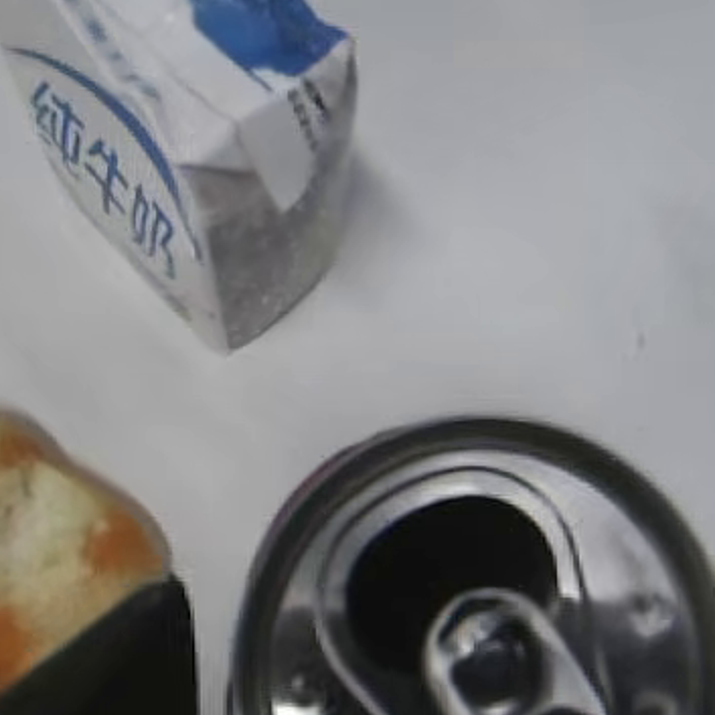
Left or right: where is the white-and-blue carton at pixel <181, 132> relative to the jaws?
Left
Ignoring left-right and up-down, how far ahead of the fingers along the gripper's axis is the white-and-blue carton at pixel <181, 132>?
8 cm
